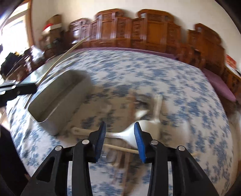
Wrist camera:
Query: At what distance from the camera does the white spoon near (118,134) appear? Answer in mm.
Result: 168 mm
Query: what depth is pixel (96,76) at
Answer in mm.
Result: 344 mm
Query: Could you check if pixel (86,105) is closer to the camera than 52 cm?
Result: yes
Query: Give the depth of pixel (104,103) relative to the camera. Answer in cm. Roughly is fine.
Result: 24 cm
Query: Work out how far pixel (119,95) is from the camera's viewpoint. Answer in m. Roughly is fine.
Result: 0.26 m
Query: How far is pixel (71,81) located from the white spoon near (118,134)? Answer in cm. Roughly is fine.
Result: 27 cm
